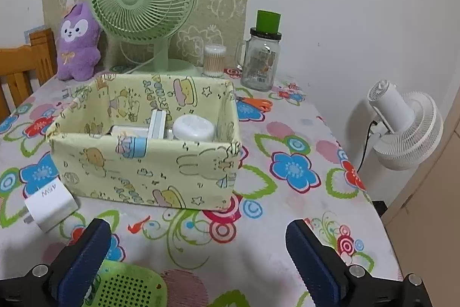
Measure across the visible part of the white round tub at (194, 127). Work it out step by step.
Actual span: about 5.4 cm
Opposite edges: (172, 125), (216, 130)
Apparent span = sqrt((216 - 172)^2 + (130 - 125)^2) = 44 px
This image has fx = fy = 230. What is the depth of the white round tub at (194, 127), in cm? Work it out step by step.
Depth = focal length * actual span / apparent span = 230 * 5.4 / 44 = 28.2 cm
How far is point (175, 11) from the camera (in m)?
0.356
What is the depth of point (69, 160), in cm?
22.0
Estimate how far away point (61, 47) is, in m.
0.489
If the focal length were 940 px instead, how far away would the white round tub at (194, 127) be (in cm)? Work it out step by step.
Depth = focal length * actual span / apparent span = 940 * 5.4 / 44 = 115.4 cm
